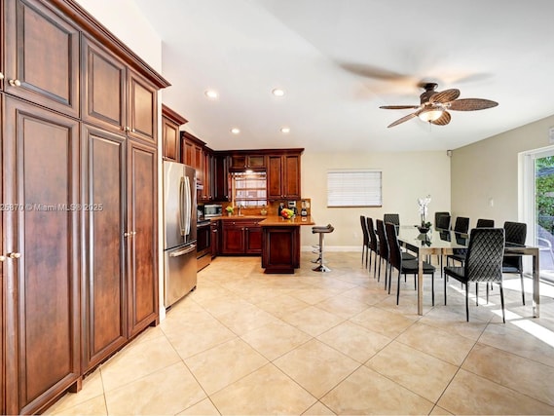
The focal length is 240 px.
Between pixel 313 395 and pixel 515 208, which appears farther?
pixel 515 208

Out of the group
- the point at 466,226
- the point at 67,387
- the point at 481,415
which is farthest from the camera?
the point at 466,226

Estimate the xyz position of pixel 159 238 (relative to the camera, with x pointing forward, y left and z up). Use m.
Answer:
(2.61, 1.24, -0.32)

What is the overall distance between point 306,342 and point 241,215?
4.15m

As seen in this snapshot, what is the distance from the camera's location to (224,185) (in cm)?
594

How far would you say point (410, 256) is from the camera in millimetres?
3427

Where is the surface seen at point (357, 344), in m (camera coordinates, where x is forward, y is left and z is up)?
(2.06, -0.72, -1.20)

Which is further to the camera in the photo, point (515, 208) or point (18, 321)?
point (515, 208)

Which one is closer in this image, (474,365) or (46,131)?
(46,131)

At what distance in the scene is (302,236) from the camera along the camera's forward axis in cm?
611

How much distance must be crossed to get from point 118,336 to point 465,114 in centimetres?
559

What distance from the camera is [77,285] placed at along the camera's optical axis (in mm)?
1643

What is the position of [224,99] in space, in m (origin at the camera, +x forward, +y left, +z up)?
(3.99, 0.85, 1.79)

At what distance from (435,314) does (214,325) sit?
240 cm

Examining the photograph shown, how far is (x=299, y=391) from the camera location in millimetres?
1575

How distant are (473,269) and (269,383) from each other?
230cm

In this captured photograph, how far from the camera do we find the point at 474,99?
7.96 ft

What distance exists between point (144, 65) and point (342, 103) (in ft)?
9.58

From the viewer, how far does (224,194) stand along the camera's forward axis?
5945 millimetres

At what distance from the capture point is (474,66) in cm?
265

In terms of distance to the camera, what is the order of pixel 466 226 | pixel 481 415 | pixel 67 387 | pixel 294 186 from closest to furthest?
pixel 481 415, pixel 67 387, pixel 466 226, pixel 294 186

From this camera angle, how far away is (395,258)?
2.86 m

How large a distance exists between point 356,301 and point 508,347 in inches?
55.5
